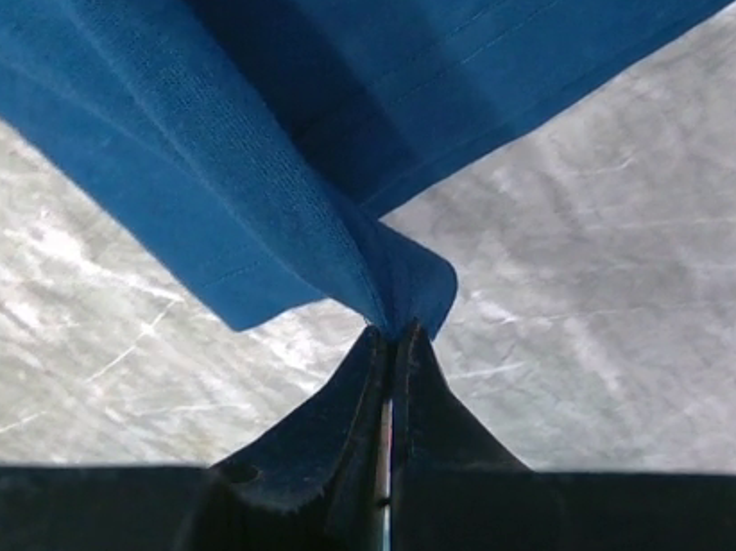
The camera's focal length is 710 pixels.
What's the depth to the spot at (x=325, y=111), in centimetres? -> 16.8 centimetres
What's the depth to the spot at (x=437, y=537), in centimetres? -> 3.2 centimetres
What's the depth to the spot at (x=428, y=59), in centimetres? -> 15.6 centimetres
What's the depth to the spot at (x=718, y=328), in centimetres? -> 20.2 centimetres
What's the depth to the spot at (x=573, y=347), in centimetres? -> 21.7 centimetres
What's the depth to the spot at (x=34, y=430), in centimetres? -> 30.1 centimetres
